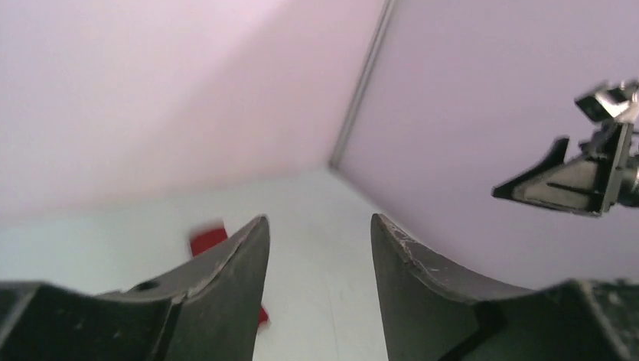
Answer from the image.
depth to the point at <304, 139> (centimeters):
105.8
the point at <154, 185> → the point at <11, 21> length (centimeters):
39.8
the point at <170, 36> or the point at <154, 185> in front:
point at <170, 36>
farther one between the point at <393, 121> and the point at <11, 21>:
point at <393, 121>
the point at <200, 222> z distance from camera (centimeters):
75.1
